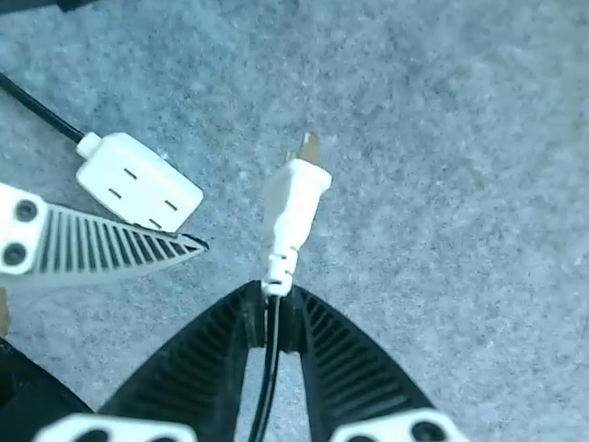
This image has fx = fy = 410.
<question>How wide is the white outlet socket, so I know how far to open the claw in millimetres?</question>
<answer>33 mm</answer>
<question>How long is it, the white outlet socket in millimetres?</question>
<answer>58 mm</answer>
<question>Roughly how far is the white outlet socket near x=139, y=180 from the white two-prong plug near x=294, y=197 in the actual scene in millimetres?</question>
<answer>96 mm</answer>
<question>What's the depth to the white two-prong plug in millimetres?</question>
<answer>123 mm</answer>
